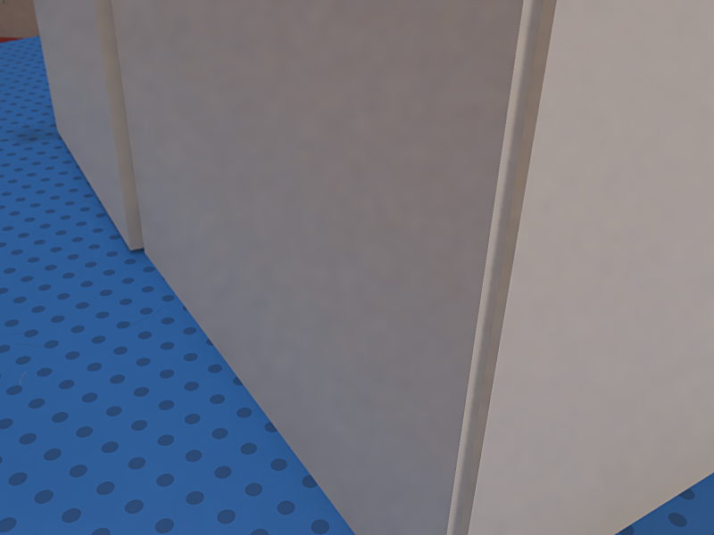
(1) Can you tell if the spot at (289, 117) is closer to the camera than the spot at (713, 92)?
Solution: no
(2) How far is the spot at (389, 507) from me, looking through this camera? Report lengths in centimetres.
Solution: In this image, the depth of the spot at (389, 507) is roughly 24.7cm.
(3) Between the spot at (289, 117) and the spot at (659, 431), how far is it? Report lengths in centimetres.
Solution: The spot at (659, 431) and the spot at (289, 117) sit about 17.5cm from each other.
